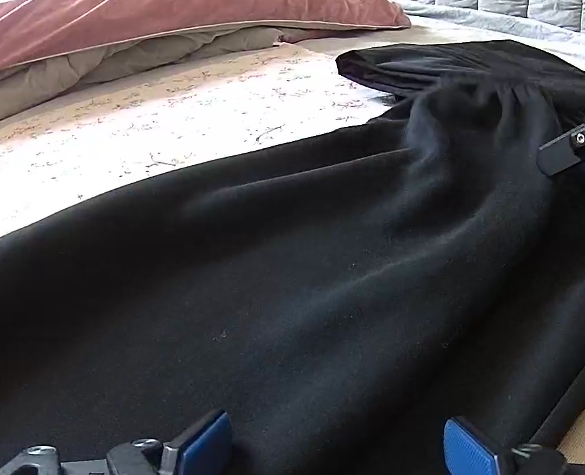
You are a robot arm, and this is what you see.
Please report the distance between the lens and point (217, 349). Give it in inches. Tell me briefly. The z-distance from the camera to point (217, 349) is 7.0 in.
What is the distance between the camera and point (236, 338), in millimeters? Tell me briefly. Seen from the camera, point (236, 338) lies at a depth of 182 mm.
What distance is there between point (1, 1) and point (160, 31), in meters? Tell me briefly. Point (160, 31) lies at a distance from point (1, 1) of about 0.310 m.
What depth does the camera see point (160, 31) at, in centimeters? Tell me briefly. Point (160, 31) is at a depth of 74.1 cm.
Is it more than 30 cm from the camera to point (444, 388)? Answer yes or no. no
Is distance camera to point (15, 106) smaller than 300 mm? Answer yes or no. no
